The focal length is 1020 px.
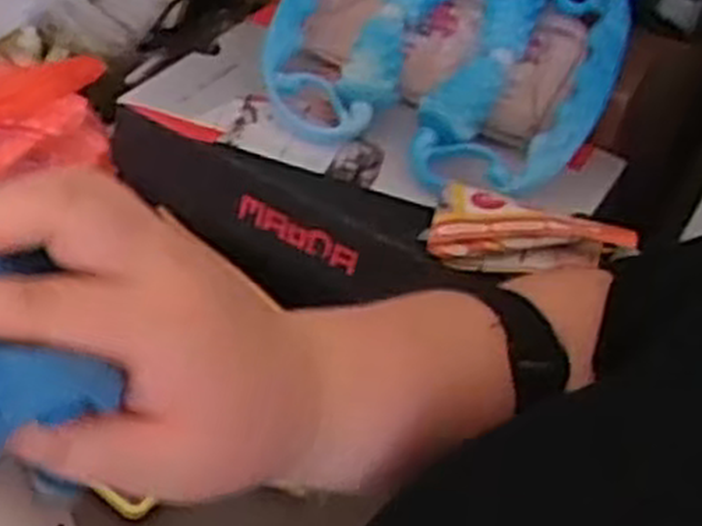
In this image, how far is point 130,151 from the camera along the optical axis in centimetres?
68.9

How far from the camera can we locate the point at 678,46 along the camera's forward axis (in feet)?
2.565

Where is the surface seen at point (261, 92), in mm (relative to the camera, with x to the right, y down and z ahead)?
(-66, -124, 747)

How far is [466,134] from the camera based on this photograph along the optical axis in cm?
70.8

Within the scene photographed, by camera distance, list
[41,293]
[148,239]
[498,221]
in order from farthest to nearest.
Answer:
[498,221], [148,239], [41,293]

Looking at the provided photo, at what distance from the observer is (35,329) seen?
10.45 inches

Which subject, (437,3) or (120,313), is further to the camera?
(437,3)

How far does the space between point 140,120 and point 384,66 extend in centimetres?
17.2

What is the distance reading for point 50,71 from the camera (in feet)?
2.352

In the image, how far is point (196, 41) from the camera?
0.855 metres

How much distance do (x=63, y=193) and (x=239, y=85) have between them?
0.489 meters

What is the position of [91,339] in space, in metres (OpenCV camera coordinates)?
(-0.071, 0.021, 0.273)

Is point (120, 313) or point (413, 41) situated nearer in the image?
point (120, 313)

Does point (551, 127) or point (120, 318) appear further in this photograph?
point (551, 127)

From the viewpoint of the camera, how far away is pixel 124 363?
0.279 m

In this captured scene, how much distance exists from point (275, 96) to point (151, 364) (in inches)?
18.65

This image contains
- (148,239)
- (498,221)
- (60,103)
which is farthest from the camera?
(60,103)

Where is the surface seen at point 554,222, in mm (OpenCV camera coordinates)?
(123, -24, 641)

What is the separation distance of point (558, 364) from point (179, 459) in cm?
17.0

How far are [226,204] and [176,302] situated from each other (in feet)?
1.327

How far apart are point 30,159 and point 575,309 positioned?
1.392 feet

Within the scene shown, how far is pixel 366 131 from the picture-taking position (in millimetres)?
720

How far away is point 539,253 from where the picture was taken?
25.11 inches
